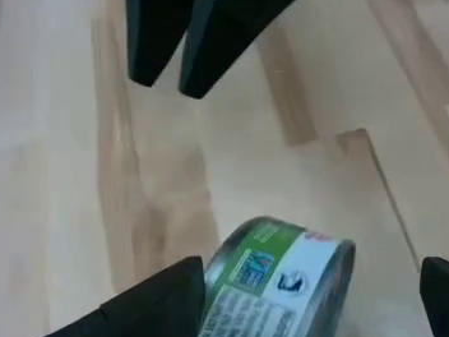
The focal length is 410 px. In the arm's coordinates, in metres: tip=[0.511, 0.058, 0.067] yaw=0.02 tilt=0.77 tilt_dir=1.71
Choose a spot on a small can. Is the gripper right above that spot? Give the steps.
Small can: pixel (268, 312)
Where the gripper would land: (316, 275)
Gap right in the image: about -0.013 m
Gap up in the image: about -0.010 m
Image right, in the arm's axes = (cos(yaw), sin(yaw)) = (cos(0.02), sin(0.02)) = (1.000, 0.020)
Image up, in the arm's axes = (-sin(yaw), cos(yaw)) = (-0.020, 1.000)
Move = gap right * image right + gap up * image up = -0.013 * (1.000, 0.020) + (-0.010) * (-0.020, 1.000) = (-0.013, -0.010) m
Goal = tip + move = (0.511, 0.058) + (-0.013, -0.010) = (0.498, 0.048) m
Distance to move = sqrt((-0.013)^2 + (-0.010)^2) = 0.016 m
Lined up (within 0.02 m)? 0.016 < 0.02, so yes
